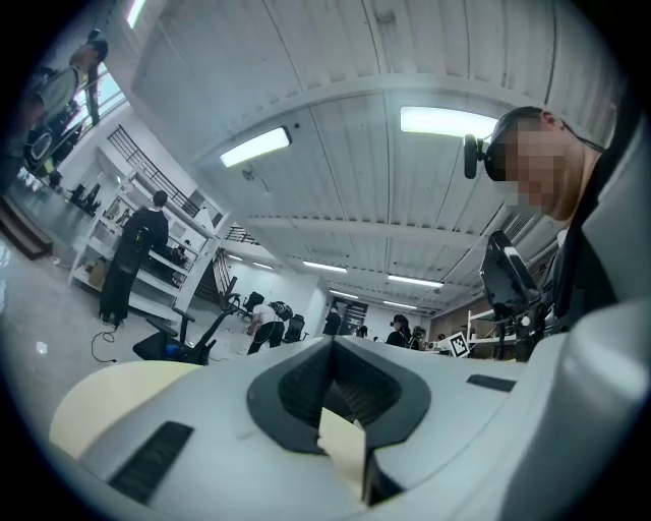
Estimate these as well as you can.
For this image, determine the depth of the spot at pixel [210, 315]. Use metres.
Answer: 3.59
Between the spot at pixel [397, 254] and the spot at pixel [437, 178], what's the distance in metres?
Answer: 1.93
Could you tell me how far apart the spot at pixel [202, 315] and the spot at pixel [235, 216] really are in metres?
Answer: 2.81
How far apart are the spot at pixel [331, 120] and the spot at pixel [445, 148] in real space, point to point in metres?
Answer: 1.19
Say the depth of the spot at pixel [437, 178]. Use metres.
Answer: 1.43
